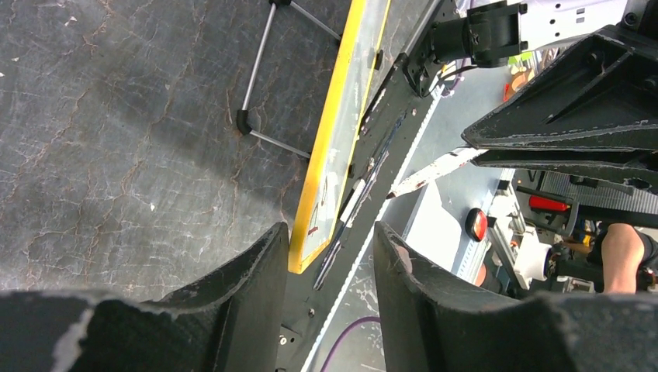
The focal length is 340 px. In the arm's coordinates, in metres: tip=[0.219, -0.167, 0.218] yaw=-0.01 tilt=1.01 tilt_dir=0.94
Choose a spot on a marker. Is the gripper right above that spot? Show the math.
Marker: pixel (453, 159)
Spot straight below the gripper: (313, 224)
Offset right in the image ≈ 0.075 m
Offset up in the image ≈ 0.030 m
Image right, in the arm's axes = (cos(yaw), sin(yaw)) = (cos(-0.01), sin(-0.01)) = (1.000, -0.010)
Image up, in the arm's axes = (-sin(yaw), cos(yaw)) = (0.010, 1.000)
Move = offset right × image right + offset up × image up = 0.075 × (1.000, -0.010) + 0.030 × (0.010, 1.000) = (0.075, 0.029) m
Goal = tip + move = (0.219, -0.167) + (0.075, 0.029) = (0.294, -0.138) m
Distance to move = √(0.075² + 0.029²) = 0.080 m
Lined up (within 0.02 m)? 0.080 ≥ 0.02, so no
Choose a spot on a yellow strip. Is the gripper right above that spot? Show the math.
Yellow strip: pixel (298, 263)
Spot straight below the gripper: (313, 224)
Offset right in the image ≈ -0.010 m
Offset up in the image ≈ -0.016 m
Image right, in the arm's axes = (cos(yaw), sin(yaw)) = (cos(-0.01), sin(-0.01)) = (1.000, -0.010)
Image up, in the arm's axes = (-sin(yaw), cos(yaw)) = (0.010, 1.000)
Move = offset right × image right + offset up × image up = -0.010 × (1.000, -0.010) + (-0.016) × (0.010, 1.000) = (-0.010, -0.016) m
Goal = tip + move = (0.219, -0.167) + (-0.010, -0.016) = (0.209, -0.183) m
Distance to move = √((-0.010)² + (-0.016)²) = 0.019 m
Lined up (within 0.02 m)? 0.019 < 0.02, so yes
